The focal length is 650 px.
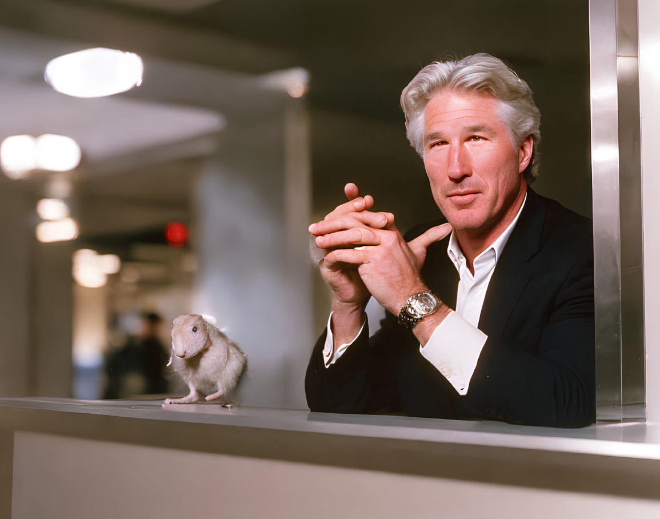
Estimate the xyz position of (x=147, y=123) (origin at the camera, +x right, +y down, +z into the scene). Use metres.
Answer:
(-0.51, -0.38, 1.82)

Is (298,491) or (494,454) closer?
(494,454)

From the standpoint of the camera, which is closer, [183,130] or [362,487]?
[362,487]

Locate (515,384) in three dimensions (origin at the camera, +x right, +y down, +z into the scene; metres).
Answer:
(0.32, 0.21, 1.10)

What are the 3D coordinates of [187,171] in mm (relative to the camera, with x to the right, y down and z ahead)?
(-380, -235, 1718)

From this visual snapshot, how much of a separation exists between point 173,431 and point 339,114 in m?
0.90

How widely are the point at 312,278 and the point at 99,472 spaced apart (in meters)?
0.92

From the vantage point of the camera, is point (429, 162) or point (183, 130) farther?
point (183, 130)

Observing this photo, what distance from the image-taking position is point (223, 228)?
5.36ft

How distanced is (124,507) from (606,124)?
151cm

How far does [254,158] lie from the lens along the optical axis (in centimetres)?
156

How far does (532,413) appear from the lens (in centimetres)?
111

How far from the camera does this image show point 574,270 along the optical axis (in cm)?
114

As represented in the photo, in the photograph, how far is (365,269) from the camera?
4.11ft

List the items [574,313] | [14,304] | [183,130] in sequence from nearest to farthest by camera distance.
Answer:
[574,313]
[183,130]
[14,304]

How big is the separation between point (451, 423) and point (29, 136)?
5.54ft

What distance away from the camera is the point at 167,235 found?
5.70ft

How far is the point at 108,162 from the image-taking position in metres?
1.90

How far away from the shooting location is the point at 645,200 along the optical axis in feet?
3.73

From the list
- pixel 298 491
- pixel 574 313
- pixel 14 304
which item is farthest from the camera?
pixel 14 304

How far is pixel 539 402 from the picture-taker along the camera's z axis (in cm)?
110

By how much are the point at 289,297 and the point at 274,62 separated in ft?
1.82

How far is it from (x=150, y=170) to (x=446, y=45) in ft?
3.02
